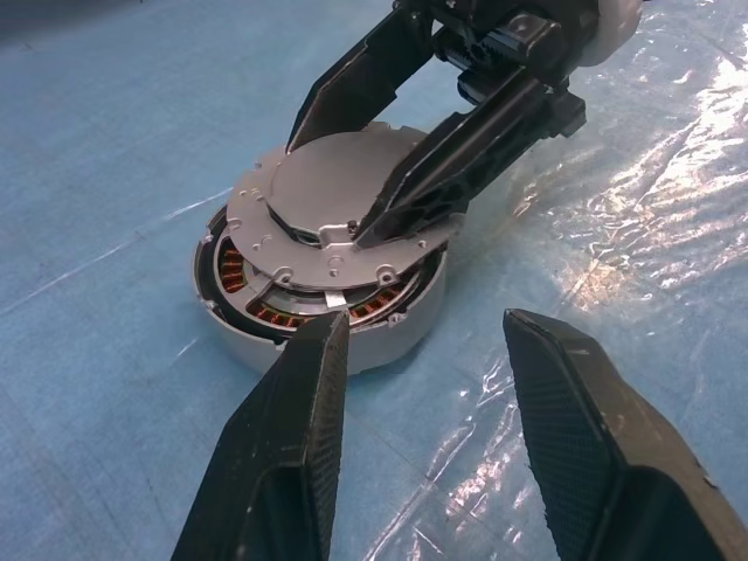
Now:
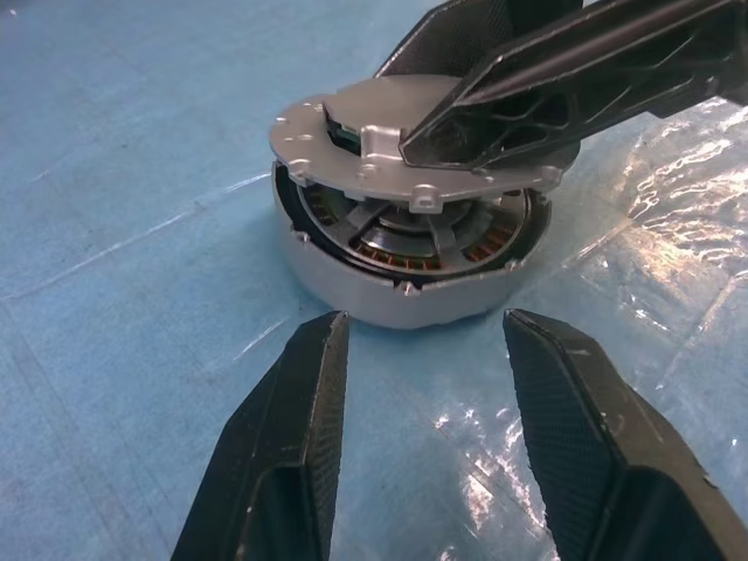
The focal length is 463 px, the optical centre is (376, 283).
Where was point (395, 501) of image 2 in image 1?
hidden
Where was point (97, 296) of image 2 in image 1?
[49, 319]
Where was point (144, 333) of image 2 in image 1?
[91, 347]
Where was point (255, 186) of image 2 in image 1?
[190, 214]
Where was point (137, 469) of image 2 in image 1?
[86, 459]
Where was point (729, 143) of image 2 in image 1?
[603, 146]
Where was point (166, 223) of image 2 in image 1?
[110, 252]
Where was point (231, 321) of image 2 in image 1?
[168, 331]
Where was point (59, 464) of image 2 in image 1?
[17, 462]
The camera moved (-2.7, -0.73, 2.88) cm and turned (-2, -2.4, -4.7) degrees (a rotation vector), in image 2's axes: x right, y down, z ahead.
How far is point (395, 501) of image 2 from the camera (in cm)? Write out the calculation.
Match in image 1: hidden, so can't triangulate
Depth by eye ≈ 12.7 cm
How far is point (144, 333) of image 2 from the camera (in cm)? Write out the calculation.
Match in image 1: (91, 347)
Lens distortion: small
With the camera's turn undone = (91, 347) rotated by (2, 2.4, 4.7) degrees = (114, 307)
Shift in x = 114 - 144 = -30 px
Pixels from centre = 114 - 376 = -262 px
Depth = (focal length * move right - pixels from centre * move ahead) / shift = (463 * (-2.7) - (-262) * 2.88) / (-30) = (-1250.1 - (-754.56)) / (-30) = -495.54 / (-30) = 16.5 cm
